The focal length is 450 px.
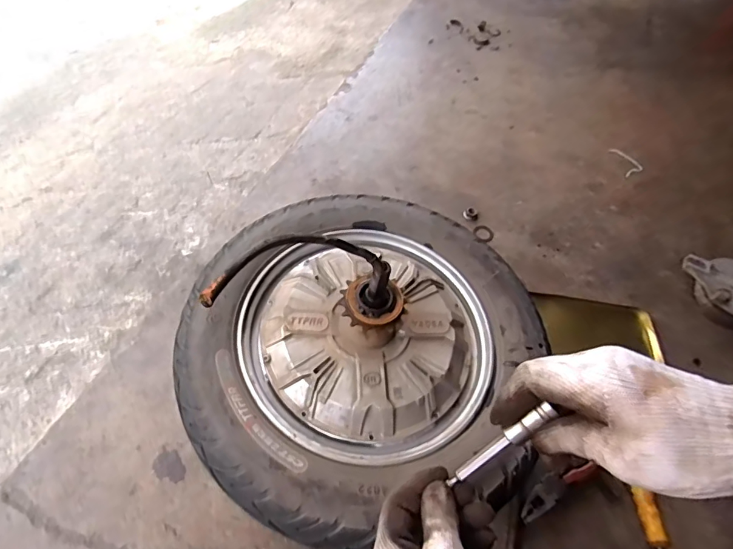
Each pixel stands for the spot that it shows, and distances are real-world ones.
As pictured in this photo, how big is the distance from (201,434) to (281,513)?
10.1 cm

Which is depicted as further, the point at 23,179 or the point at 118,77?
the point at 118,77

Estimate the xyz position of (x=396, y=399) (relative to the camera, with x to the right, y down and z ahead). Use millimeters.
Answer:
(27, 120, 430)

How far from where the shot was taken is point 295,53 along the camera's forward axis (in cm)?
129.7

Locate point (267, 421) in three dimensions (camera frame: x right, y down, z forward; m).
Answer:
(-0.094, 0.138, 0.412)

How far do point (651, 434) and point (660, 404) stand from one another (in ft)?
0.056

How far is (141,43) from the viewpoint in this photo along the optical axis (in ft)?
4.932

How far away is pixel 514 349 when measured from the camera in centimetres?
47.8

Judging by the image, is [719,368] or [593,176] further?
[593,176]

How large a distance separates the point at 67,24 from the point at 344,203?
1.822 meters

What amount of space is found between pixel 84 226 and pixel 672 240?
3.810 ft

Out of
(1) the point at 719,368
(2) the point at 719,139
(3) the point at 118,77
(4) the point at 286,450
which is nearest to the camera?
(4) the point at 286,450

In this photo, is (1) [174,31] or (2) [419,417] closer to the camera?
(2) [419,417]

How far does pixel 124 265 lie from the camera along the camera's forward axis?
0.785m

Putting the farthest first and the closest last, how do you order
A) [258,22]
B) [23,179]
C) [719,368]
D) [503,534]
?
1. [258,22]
2. [23,179]
3. [719,368]
4. [503,534]

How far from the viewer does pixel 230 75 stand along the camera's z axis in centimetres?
121.3

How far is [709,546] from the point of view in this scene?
2.060 ft

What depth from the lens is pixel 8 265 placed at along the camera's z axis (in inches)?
31.28

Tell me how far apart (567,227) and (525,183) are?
5.17 inches

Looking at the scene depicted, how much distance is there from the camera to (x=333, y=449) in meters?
0.414

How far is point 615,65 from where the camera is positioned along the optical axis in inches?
54.45

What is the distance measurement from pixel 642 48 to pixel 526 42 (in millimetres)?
362

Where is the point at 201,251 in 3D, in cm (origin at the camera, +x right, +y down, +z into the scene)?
(-30.4, -4.3, 79.8)
